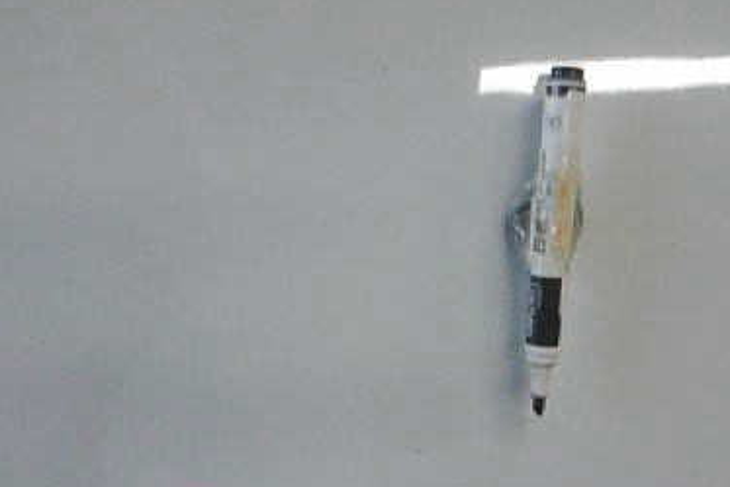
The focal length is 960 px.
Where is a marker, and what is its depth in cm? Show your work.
Pixel: (556, 186)
Edges: (541, 413), (561, 68)
Size in pixels = √((561 - 541)² + (413 - 68)²) = 346 px
Real size ≈ 13.4 cm
Depth = focal length × real size / size in pixels = 960 × 13.4 / 346 = 37.2 cm
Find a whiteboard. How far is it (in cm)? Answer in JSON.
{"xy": [165, 274], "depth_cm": 39.5}
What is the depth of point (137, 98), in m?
0.379
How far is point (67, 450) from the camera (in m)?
0.412
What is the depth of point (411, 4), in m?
0.373
